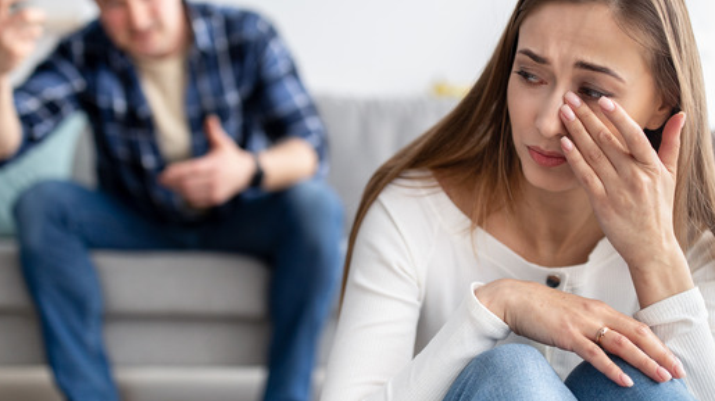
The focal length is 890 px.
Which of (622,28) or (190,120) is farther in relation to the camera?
(190,120)

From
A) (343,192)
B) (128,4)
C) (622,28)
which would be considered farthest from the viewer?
(343,192)

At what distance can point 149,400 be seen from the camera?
2.36 metres

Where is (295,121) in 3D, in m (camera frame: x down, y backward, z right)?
(-0.18, -2.05, -0.14)

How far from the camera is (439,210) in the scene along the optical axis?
1.10m

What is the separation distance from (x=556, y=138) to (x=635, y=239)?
14 centimetres

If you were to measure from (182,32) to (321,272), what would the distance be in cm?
66

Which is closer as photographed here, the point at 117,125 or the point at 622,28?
the point at 622,28

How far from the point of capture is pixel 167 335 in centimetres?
201

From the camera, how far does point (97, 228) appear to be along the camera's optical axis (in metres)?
1.97

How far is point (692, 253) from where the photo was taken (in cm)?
108

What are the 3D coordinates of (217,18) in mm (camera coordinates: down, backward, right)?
(-427, -2091, -329)

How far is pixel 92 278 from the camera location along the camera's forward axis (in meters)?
1.93

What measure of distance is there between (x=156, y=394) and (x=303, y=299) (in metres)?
0.74

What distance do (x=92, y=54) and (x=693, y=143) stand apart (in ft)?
4.84

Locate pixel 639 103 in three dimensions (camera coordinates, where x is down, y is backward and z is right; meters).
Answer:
(-0.11, -1.00, 0.32)

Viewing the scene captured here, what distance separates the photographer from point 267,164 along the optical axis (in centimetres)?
192

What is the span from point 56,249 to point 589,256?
1.22 metres

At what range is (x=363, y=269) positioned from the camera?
1052mm

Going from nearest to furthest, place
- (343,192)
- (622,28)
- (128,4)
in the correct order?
1. (622,28)
2. (128,4)
3. (343,192)

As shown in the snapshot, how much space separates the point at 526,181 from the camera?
114 cm

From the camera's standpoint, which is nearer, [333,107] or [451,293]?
[451,293]

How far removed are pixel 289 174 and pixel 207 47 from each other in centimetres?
37
